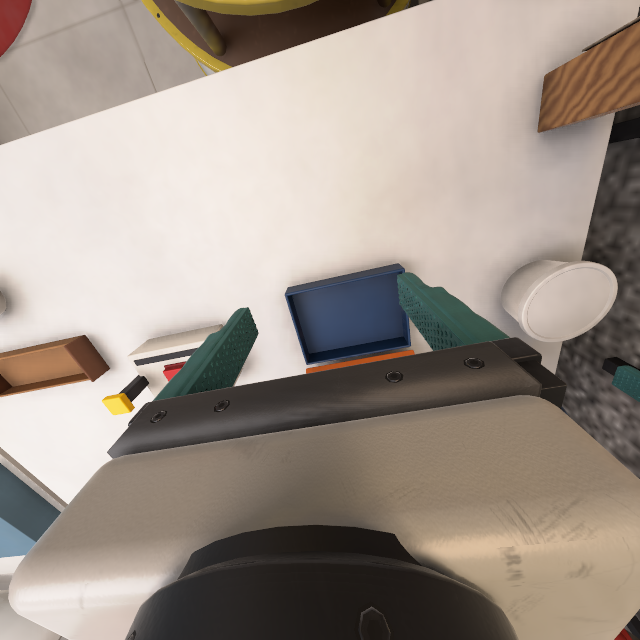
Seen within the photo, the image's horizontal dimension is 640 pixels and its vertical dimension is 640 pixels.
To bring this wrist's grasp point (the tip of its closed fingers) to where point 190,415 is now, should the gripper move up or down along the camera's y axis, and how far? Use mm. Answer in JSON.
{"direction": "down", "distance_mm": 39}

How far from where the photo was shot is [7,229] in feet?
1.079

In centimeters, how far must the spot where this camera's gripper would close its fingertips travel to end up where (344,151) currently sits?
20.9

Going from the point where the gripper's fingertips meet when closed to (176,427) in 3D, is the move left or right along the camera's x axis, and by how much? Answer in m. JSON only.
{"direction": "left", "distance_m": 0.043}

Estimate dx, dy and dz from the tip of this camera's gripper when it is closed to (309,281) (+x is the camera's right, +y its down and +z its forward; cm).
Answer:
(-1.8, -4.4, 16.7)

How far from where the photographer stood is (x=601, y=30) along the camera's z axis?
0.779ft

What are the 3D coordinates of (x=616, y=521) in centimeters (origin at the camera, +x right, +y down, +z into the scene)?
(4.0, 2.7, 3.3)

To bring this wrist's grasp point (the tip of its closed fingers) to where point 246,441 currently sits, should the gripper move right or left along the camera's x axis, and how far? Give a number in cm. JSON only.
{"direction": "left", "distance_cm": 2.0}

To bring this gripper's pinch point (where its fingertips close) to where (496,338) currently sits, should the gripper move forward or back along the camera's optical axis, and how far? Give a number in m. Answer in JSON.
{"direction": "back", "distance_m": 0.098}

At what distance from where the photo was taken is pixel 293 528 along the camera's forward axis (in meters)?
0.036

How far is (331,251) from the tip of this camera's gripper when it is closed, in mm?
170

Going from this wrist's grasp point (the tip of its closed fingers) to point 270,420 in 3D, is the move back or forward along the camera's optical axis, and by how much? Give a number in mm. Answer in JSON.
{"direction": "back", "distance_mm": 122}

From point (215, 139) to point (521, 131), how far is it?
342 millimetres

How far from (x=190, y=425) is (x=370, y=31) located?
14.37 inches

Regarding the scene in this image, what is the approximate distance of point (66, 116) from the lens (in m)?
0.854

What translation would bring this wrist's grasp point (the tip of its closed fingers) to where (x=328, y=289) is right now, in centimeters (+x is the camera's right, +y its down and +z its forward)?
(0.9, -3.3, 16.8)

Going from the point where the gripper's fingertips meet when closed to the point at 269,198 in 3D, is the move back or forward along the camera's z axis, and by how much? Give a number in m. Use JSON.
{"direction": "forward", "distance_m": 0.121}

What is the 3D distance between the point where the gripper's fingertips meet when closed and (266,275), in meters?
0.190

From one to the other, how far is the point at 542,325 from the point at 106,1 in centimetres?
138.4

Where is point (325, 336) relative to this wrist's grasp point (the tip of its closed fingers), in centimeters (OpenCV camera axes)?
(0.6, 3.7, 20.2)
